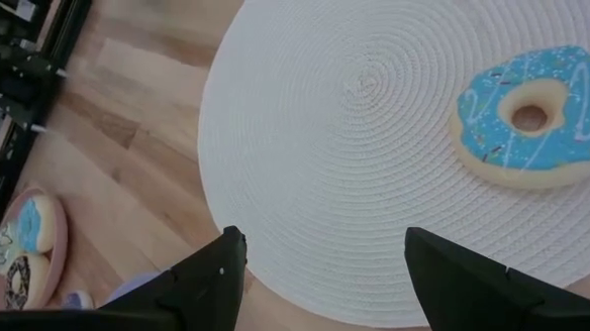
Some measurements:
If this photo were flipped upside down, would the blue donut located at (580, 141) appear above the large blue-iced donut located at (555, 82)? Yes
Suppose two grippers wait at opposite side edges of the image. Which one, left or right, has the longer reach to the large blue-iced donut located at (555, 82)? Left
Which of the large blue-iced donut located at (555, 82) or the blue donut located at (580, 141) survives longer if the picture is cropped upward from its bottom? The large blue-iced donut
